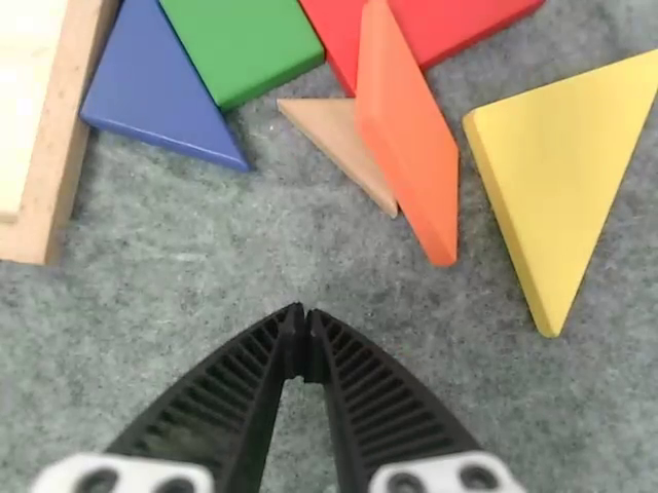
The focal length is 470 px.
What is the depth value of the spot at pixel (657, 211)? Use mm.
Approximately 141mm.
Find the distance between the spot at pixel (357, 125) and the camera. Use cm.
Approximately 10.2cm.
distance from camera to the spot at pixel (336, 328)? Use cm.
Approximately 11.8cm.
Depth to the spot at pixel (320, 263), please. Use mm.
Approximately 135mm.
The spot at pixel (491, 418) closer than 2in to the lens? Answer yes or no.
No.
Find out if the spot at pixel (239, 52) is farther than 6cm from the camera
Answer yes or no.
Yes.
